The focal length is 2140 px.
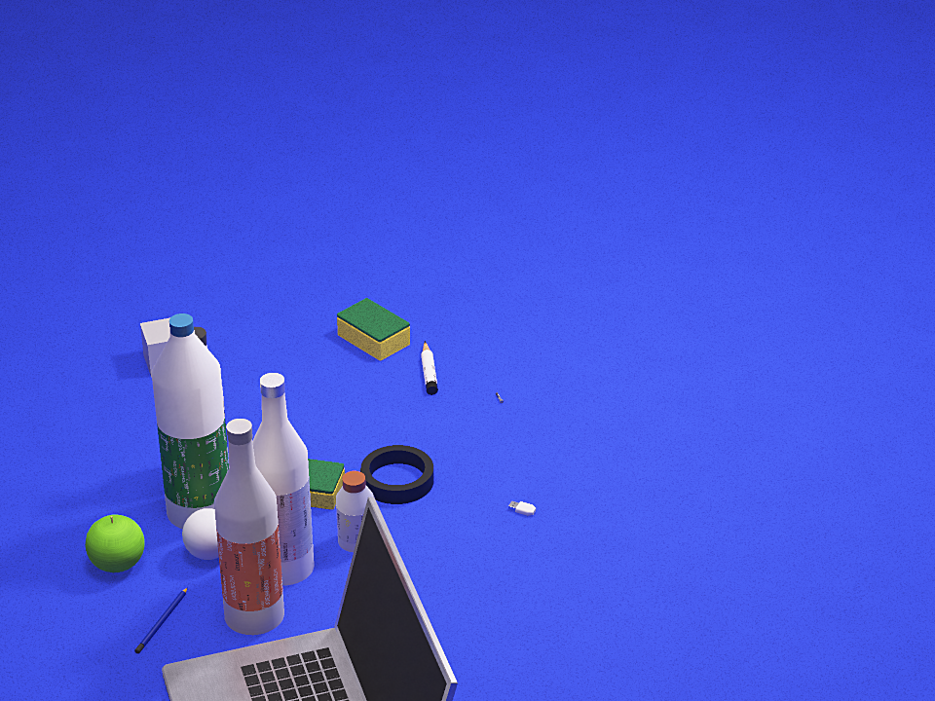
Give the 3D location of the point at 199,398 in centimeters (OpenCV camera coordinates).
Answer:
(-34.2, 6.1, 272.4)

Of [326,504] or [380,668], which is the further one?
[326,504]

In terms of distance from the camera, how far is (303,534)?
8.939ft

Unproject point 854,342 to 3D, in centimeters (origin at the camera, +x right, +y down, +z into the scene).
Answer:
(57.8, -1.2, 319.6)

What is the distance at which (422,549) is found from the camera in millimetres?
2815

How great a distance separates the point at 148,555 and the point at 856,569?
92.4 centimetres

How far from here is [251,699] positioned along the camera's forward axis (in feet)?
8.438

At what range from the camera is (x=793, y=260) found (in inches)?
133.02

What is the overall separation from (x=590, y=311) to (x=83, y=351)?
76.6cm

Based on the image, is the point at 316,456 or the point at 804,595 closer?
the point at 804,595

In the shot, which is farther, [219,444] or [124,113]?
[124,113]

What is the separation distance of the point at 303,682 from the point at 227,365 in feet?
2.272

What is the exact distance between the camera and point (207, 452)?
109.35 inches

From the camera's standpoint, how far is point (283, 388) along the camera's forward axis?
2.616 metres

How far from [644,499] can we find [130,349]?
822mm

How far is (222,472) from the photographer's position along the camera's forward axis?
2.817 meters

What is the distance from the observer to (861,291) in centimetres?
330.7

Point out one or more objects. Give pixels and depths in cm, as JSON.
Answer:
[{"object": "marker", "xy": [429, 370], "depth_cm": 311.1}]
